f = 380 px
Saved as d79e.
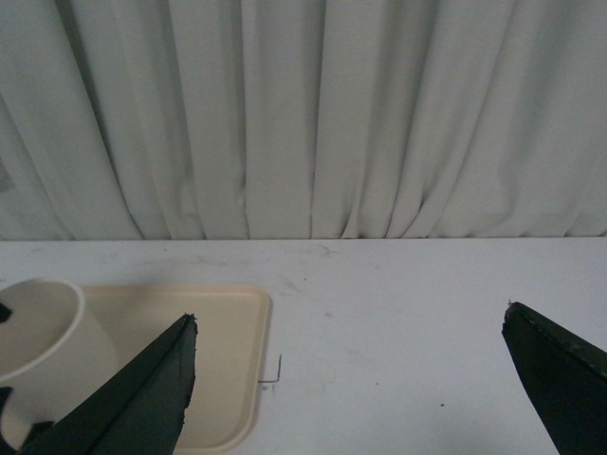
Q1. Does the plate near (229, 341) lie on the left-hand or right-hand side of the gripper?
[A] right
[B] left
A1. [B] left

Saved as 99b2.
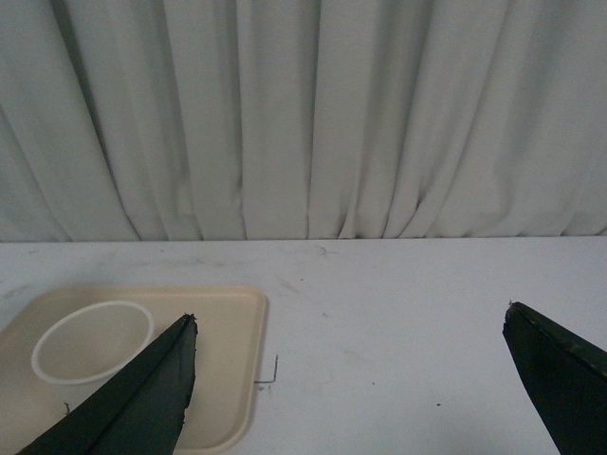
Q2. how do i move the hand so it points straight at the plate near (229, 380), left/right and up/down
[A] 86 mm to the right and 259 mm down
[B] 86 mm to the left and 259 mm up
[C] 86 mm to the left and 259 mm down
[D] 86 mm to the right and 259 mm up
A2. [C] 86 mm to the left and 259 mm down

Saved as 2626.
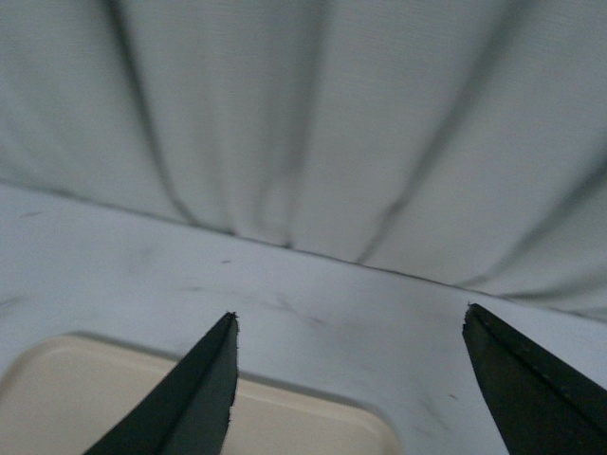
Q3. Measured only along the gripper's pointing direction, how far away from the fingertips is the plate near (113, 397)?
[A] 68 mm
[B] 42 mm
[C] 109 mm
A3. [C] 109 mm

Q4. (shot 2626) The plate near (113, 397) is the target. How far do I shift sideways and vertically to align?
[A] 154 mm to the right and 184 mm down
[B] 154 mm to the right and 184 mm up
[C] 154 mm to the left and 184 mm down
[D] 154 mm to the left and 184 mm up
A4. [C] 154 mm to the left and 184 mm down

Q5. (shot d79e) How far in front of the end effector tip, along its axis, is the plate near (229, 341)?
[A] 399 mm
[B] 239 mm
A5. [B] 239 mm

